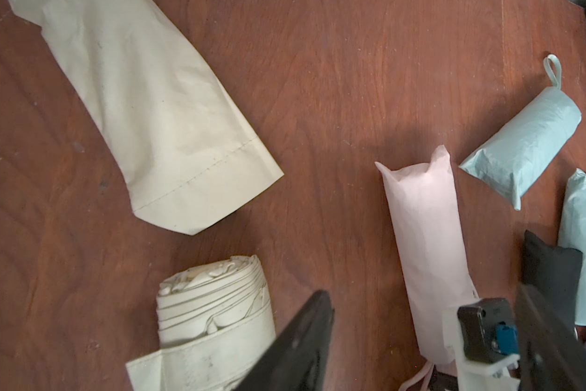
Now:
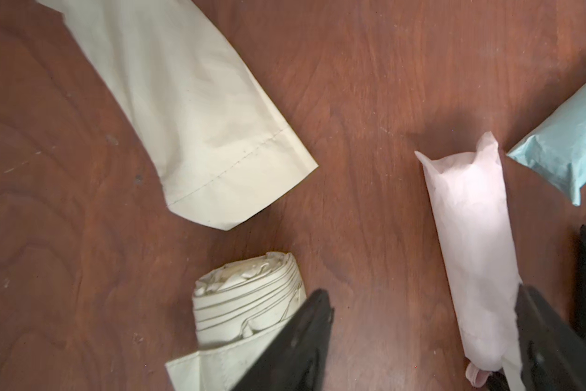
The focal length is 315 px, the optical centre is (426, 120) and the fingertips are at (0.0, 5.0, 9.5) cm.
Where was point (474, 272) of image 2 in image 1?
[429, 272]
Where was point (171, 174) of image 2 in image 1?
[139, 180]
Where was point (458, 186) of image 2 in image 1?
[414, 193]
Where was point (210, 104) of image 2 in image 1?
[183, 114]
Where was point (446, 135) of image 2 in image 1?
[404, 148]
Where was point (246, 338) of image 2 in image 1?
[210, 334]
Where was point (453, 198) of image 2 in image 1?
[409, 204]
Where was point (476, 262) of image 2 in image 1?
[430, 263]
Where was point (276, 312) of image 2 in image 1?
[241, 309]
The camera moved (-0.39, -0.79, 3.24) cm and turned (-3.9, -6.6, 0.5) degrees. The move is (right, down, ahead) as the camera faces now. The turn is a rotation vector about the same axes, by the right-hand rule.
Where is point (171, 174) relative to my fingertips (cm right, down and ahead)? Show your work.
Match in image 1: (139, 180)
Lens distortion: small
With the camera's turn undone = (139, 180) rotated by (3.9, 6.6, -0.5) degrees = (202, 156)
Shift in x = 202 - 171 = 31 px
Pixels from centre = 202 - 426 = -224 px
Depth = (focal length * move right - pixels from centre * move ahead) / shift = (315 * (-0.39) - (-224) * 3.24) / 31 = (-122.85 - (-725.76)) / 31 = 602.91 / 31 = 19.4 cm
Right of the camera: about -15.8 cm
Down from the camera: about 3.1 cm
From the fingertips = (right, down, depth) - fingertips = (-15.8, 3.1, 19.4) - (0.0, 5.0, 9.5) = (-15.8, -1.9, 9.9) cm
Between the fingers? no
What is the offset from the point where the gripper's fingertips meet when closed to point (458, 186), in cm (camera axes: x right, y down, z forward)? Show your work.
Match in image 1: (414, 193)
Lens distortion: small, but non-square pixels can throw off triangulation
Depth by eye: about 25.0 cm
Right of the camera: about 2.5 cm
Down from the camera: about 4.9 cm
From the fingertips = (right, down, depth) - fingertips = (2.5, 4.9, 25.0) - (0.0, 5.0, 9.5) = (2.5, -0.1, 15.5) cm
Between the fingers? no
